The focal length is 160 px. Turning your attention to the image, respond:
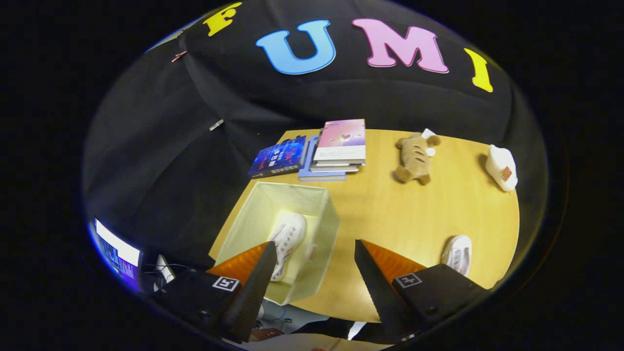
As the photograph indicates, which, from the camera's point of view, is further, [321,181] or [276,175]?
[276,175]

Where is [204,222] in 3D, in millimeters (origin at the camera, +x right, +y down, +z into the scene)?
(-705, 288, 789)

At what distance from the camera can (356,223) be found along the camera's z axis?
1.380 ft

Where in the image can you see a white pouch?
(502, 168)

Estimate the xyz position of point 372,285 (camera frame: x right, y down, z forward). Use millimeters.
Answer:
(41, 89, 90)

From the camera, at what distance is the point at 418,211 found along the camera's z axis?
377mm

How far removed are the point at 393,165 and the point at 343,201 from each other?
0.229 m

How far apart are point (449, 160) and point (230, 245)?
74.9 centimetres

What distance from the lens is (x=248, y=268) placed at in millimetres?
92

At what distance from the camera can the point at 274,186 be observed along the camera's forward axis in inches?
14.89

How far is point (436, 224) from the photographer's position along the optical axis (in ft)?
1.089

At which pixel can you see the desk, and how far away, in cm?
(390, 214), 40.5 cm

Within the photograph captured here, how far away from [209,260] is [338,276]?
3.171ft

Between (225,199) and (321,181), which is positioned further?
(225,199)

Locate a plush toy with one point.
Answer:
(414, 156)

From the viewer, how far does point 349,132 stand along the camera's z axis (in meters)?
0.533

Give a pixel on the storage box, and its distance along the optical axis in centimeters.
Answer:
(321, 229), 29.5 centimeters

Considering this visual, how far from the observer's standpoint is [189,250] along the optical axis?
2.215ft

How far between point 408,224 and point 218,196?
3.315 ft

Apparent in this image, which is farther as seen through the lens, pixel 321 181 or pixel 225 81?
pixel 225 81

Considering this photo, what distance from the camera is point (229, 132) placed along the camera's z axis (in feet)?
2.930
